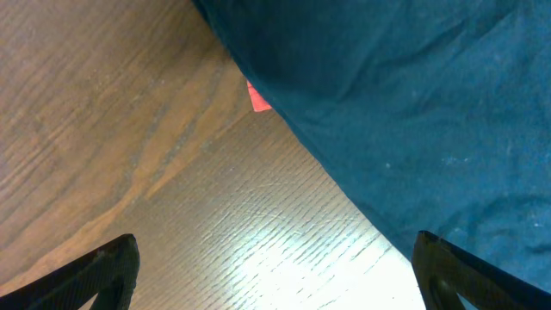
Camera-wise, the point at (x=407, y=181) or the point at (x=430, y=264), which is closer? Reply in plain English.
The point at (x=430, y=264), I think.
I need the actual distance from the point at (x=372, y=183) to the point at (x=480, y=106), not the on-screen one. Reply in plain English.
approx 3.8 in
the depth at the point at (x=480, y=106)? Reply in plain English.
It's about 7.9 in away.
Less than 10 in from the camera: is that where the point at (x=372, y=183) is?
yes
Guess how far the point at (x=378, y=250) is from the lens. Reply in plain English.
Approximately 8.8 in.
